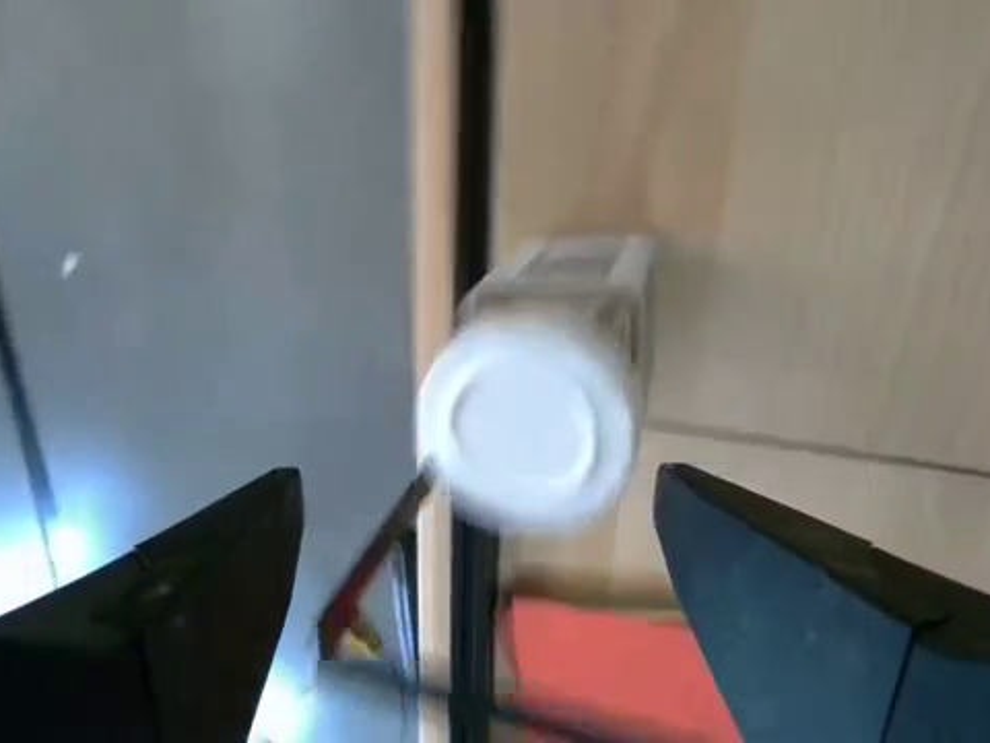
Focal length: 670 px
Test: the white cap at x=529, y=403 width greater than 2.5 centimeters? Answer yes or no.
Yes.

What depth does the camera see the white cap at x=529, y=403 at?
12.5 centimeters.

